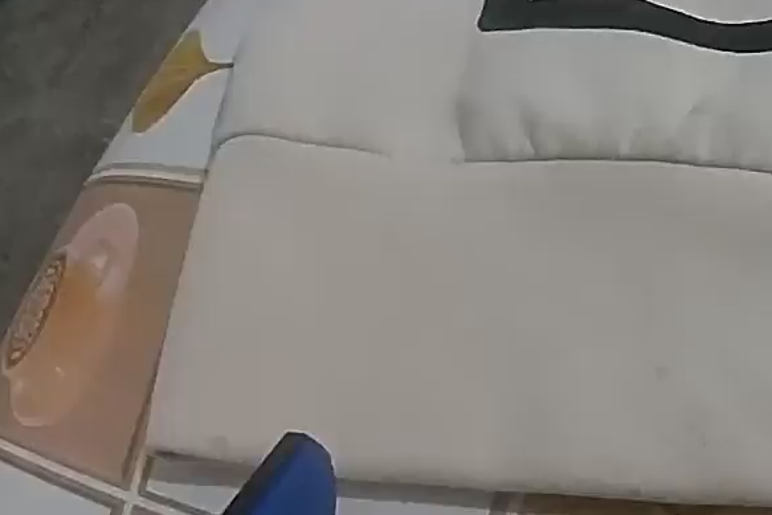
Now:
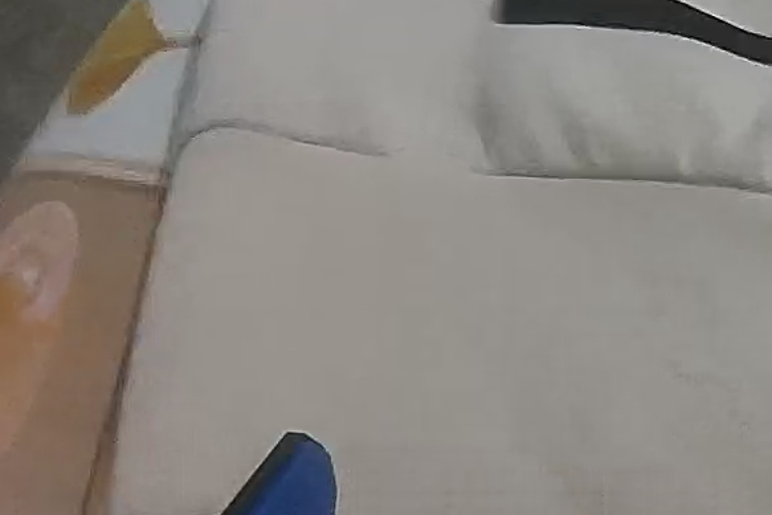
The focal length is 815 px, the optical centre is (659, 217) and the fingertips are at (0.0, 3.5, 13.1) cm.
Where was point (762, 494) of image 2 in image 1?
[674, 437]
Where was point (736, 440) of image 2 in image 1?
[652, 385]
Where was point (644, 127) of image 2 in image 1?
[594, 114]
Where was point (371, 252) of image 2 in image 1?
[360, 233]
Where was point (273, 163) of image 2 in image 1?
[285, 164]
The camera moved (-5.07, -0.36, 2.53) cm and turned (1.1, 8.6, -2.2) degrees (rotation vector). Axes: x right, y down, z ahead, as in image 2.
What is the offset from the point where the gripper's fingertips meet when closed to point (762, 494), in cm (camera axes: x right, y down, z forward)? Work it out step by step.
Same point in image 1: (674, 437)
Lens distortion: small
With the camera's turn undone = (674, 437) rotated by (-1.1, -8.6, 2.2) degrees = (542, 454)
Shift in x = 542 - 762 = -220 px
Pixels from centre = 542 - 659 = -117 px
Depth = (focal length * move right - pixels from centre * move ahead) / shift = (815 * (-5.07) - (-117) * 2.53) / (-220) = (-4132.05 - (-296.01)) / (-220) = -3836.04 / (-220) = 17.4 cm
Right of the camera ~ 2.3 cm
Down from the camera ~ 6.2 cm
From the fingertips = (right, down, depth) - fingertips = (2.3, 6.2, 17.4) - (0.0, 3.5, 13.1) = (2.3, 2.7, 4.3) cm
Is that point where the fingertips would close? no
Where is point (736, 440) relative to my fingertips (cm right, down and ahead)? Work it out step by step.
Same point in image 1: (652, 385)
Lens distortion: small
With the camera's turn undone = (652, 385) rotated by (-1.1, -8.6, 2.2) degrees = (521, 401)
Shift in x = 521 - 736 = -215 px
Pixels from centre = 521 - 659 = -138 px
Depth = (focal length * move right - pixels from centre * move ahead) / shift = (815 * (-5.07) - (-138) * 2.53) / (-215) = (-4132.05 - (-349.14)) / (-215) = -3782.91 / (-215) = 17.6 cm
Right of the camera ~ 1.7 cm
Down from the camera ~ 5.0 cm
From the fingertips = (right, down, depth) - fingertips = (1.7, 5.0, 17.6) - (0.0, 3.5, 13.1) = (1.7, 1.5, 4.5) cm
Is that point where the fingertips would close? no
